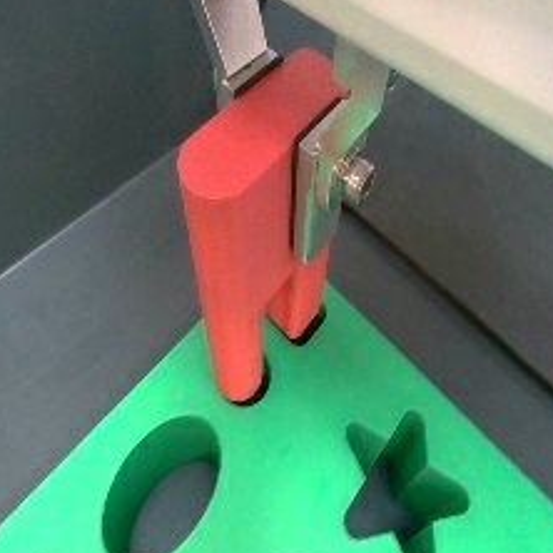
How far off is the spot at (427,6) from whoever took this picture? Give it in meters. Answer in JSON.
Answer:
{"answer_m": 0.069}
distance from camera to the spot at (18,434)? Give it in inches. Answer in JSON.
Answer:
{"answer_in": 8.5}
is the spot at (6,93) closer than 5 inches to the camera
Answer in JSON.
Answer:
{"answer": false}
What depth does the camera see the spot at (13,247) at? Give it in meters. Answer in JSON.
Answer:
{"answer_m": 0.267}
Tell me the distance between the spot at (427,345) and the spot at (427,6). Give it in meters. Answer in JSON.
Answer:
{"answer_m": 0.222}
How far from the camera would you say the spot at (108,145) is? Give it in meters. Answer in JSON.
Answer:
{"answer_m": 0.294}
